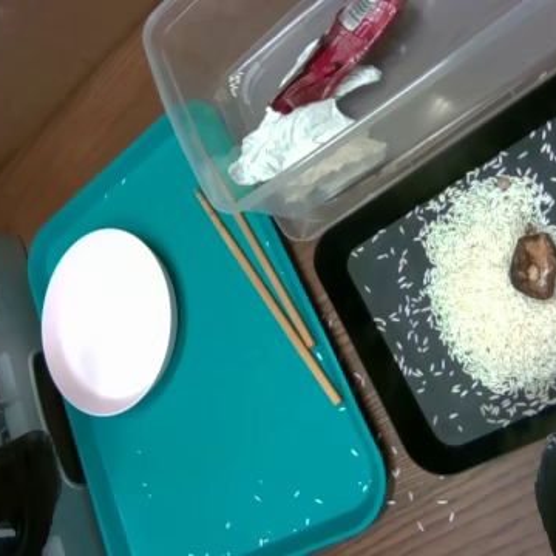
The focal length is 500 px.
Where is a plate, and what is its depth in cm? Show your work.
Location: (108, 308)
Edges: (108, 229), (108, 414)
Apparent size = 414 - 229 = 185 px
Physical size ≈ 18.4 cm
Depth = focal length × physical size / apparent size = 500 × 18.4 / 185 = 49.7 cm
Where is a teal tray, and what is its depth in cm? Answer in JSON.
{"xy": [232, 468], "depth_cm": 43.5}
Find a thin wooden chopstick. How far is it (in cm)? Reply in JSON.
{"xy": [257, 280], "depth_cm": 43.5}
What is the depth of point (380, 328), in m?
0.38
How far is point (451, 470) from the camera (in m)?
0.35
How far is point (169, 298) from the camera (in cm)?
46.4
